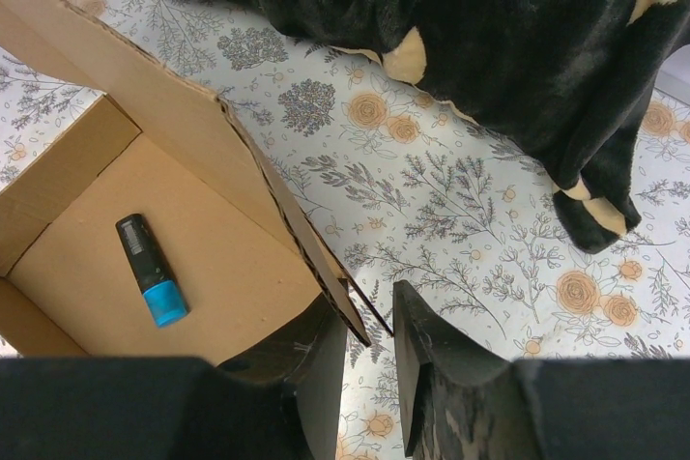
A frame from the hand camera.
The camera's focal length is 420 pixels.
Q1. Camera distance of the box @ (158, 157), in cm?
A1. 39.7 cm

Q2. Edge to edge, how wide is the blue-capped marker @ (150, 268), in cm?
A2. 2.7 cm

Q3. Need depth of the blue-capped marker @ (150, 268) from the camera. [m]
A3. 0.354 m

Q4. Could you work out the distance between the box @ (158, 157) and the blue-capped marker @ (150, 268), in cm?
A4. 11.2 cm

